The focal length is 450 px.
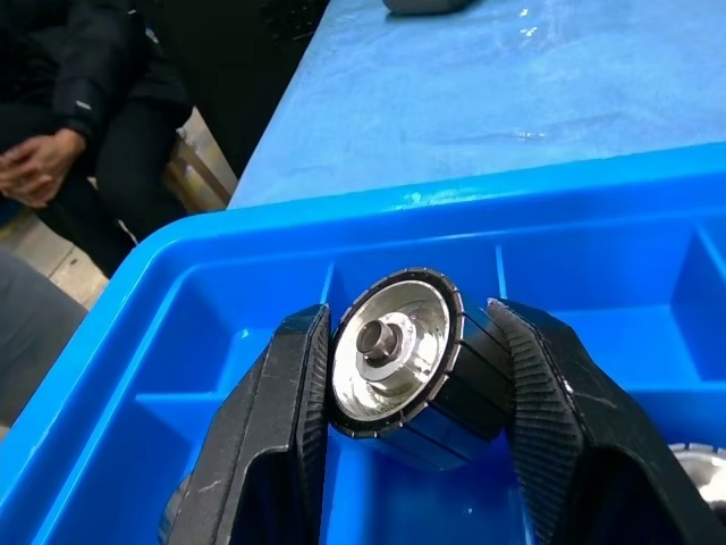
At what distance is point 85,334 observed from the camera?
0.13m

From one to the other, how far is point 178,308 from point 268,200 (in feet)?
0.40

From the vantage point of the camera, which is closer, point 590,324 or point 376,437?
point 376,437

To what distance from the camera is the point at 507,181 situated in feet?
0.41

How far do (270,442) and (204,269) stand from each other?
0.11 meters

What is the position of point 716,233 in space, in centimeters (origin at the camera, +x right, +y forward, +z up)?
(9.7, 12.0, 1.2)

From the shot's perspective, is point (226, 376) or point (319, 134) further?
point (319, 134)

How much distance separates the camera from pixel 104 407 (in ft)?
0.40

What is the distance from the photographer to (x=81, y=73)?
84.7 centimetres

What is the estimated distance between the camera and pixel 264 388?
69 mm

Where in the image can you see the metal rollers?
[391,353]

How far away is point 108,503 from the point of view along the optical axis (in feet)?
0.38

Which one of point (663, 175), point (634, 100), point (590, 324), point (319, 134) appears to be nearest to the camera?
point (663, 175)

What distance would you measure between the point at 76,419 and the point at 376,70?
12.76 inches

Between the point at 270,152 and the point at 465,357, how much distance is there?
0.855 ft

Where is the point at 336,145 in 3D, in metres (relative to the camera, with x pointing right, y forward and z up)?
(-0.014, 0.289, 0.084)

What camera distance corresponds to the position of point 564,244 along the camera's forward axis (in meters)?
0.13

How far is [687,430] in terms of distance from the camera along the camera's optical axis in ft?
0.35
